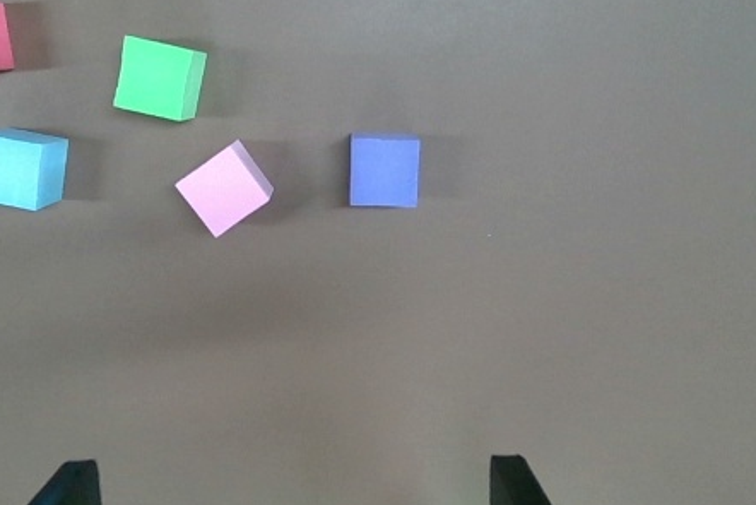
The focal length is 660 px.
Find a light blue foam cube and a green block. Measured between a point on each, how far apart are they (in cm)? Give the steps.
Light blue foam cube: at (17, 161), depth ≈ 58.0 cm
Green block: at (161, 72), depth ≈ 56.4 cm
Offset across the image ≈ 15.1 cm
Depth offset = 58.0 − 56.4 = 1.6 cm
Straight-line distance = √(offset across the image² + depth offset²) = √(15.1² + 1.6²) = 15.2 cm
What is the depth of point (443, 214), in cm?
65.2
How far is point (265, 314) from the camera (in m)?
0.68
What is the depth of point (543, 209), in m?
0.65
